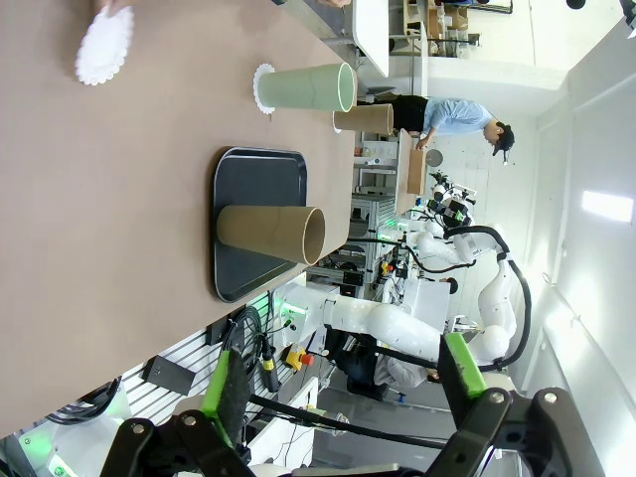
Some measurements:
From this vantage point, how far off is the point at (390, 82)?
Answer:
146.1 inches
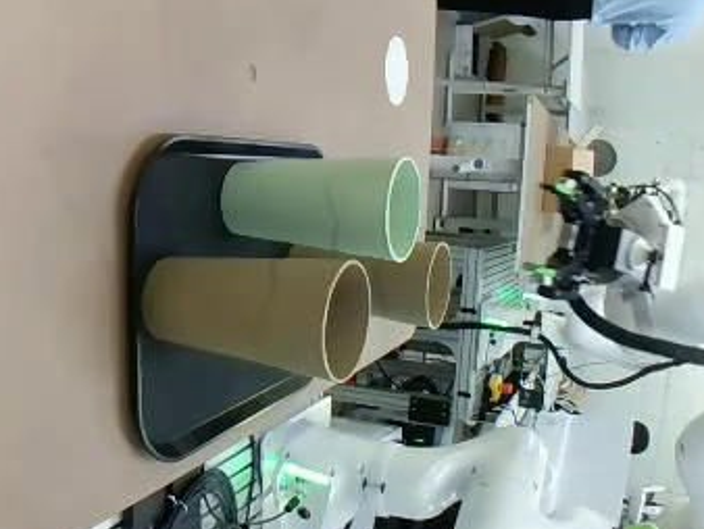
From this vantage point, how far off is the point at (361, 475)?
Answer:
42.4 inches
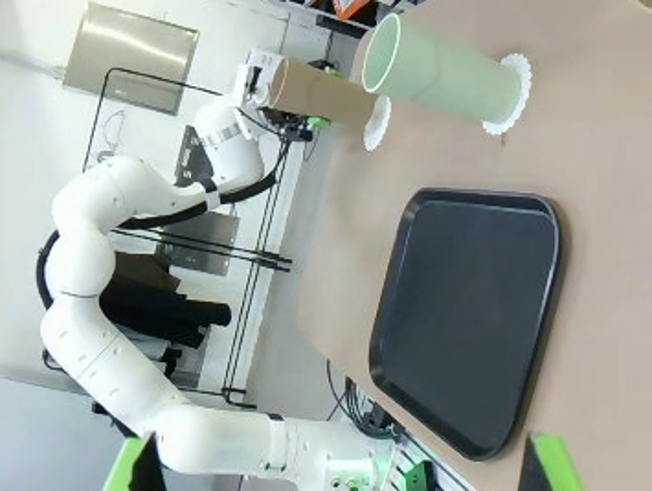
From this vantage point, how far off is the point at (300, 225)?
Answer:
176.6 inches
